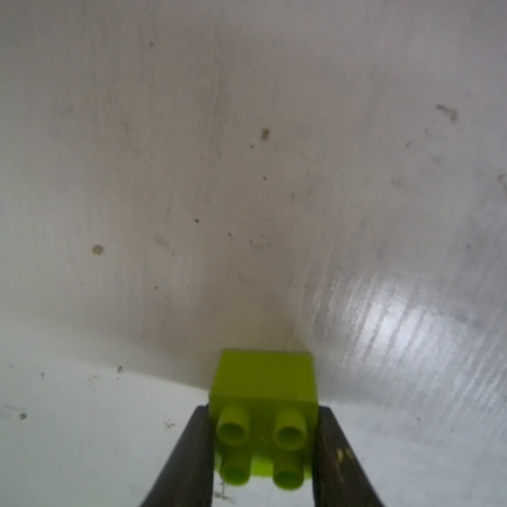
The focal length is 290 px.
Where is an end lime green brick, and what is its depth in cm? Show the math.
Location: (263, 393)
Opposite edges: (210, 416), (316, 422)
Size in the image = √((316 − 210)² + (422 − 416)²) = 106 px
Physical size ≈ 3.2 cm
Depth = focal length × physical size / size in the image = 290 × 3.2 / 106 = 8.8 cm
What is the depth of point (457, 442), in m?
0.107
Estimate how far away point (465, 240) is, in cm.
8.2
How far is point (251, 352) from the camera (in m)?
0.098
